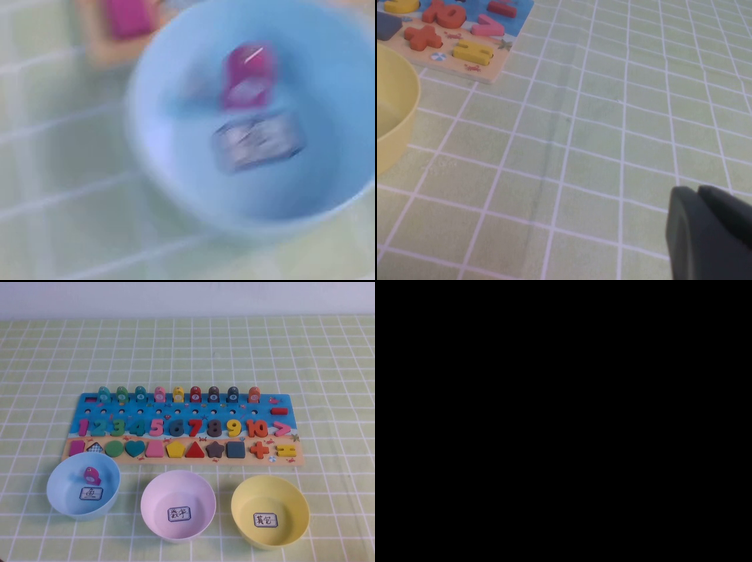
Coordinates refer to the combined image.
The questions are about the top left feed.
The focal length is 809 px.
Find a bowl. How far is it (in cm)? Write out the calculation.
Location: (350, 111)
Edge pixels: (166, 194), (366, 21)
Span in pixels = √((366 − 166)² + (194 − 21)²) = 264 px
Actual span ≈ 12.2 cm
Distance from the camera = focal length × actual span ÷ span in pixels = 809 × 12.2 ÷ 264 = 37.4 cm
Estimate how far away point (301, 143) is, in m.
0.39
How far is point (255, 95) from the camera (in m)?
0.39
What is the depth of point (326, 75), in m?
0.40
